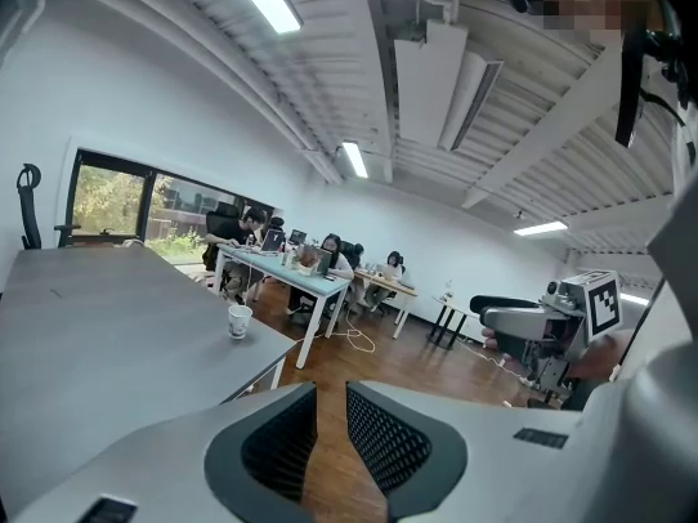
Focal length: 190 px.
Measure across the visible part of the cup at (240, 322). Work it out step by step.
True size ≈ 10.2 cm
Endpoints: (240, 305), (240, 338)
Size in the image = 338 - 305 = 33 px
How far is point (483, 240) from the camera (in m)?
3.582
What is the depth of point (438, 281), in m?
3.916
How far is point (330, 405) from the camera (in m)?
1.284
